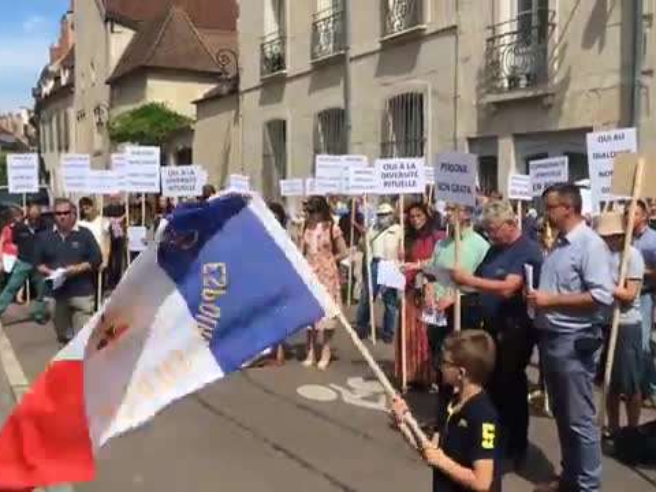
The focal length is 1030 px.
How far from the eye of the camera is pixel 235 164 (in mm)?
27688

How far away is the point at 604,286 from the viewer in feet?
17.9

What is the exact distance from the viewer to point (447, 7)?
1769 centimetres

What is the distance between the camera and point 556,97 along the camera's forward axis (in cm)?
1498

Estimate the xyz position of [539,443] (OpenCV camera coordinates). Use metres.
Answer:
(1.48, 1.38, 7.20)

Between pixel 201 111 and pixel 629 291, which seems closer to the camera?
pixel 629 291

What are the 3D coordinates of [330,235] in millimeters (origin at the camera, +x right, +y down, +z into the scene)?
(20, -98, 9916)

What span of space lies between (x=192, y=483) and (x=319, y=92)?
1705 cm

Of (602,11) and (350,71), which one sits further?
(350,71)

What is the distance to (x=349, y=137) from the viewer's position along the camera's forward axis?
69.1 ft

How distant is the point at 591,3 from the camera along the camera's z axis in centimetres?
1421

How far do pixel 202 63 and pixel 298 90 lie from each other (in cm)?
1480

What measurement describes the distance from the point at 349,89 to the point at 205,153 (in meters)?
9.80

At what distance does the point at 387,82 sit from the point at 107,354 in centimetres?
1630

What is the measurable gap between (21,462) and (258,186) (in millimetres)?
22475

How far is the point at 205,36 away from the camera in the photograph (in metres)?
40.3

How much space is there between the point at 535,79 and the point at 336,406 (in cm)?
861

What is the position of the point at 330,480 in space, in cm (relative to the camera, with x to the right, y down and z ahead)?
(1, 143, 630)

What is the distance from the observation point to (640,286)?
22.2ft

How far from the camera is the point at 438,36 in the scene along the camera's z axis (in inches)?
708

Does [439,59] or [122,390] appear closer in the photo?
[122,390]

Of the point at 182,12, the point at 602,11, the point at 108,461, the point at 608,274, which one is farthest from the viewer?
the point at 182,12

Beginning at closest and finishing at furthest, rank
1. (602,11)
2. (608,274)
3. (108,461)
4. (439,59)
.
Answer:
(608,274) → (108,461) → (602,11) → (439,59)
